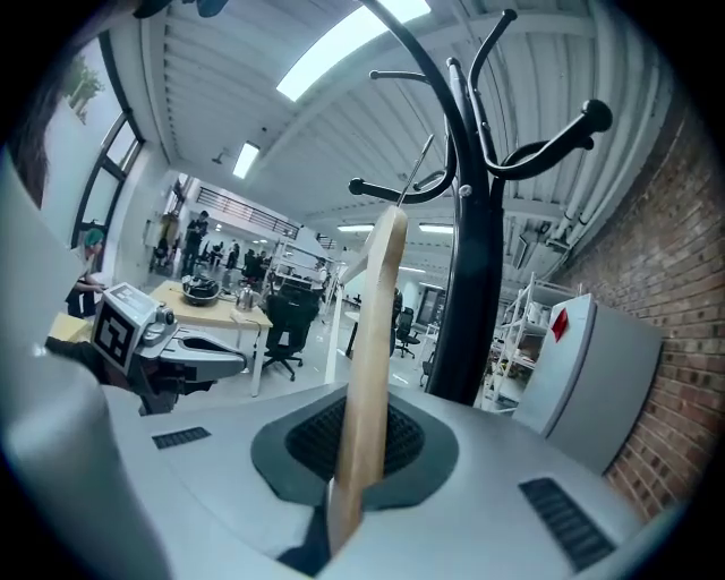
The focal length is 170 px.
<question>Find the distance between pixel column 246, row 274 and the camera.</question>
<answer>4.53 m</answer>
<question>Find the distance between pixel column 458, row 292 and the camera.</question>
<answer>0.12 m</answer>
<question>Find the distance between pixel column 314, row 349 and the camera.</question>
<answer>2.86 m</answer>
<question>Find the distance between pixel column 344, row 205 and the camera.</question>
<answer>3.39 m</answer>
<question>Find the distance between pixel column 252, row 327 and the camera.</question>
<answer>1.17 m</answer>
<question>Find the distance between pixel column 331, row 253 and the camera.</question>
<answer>4.27 m</answer>
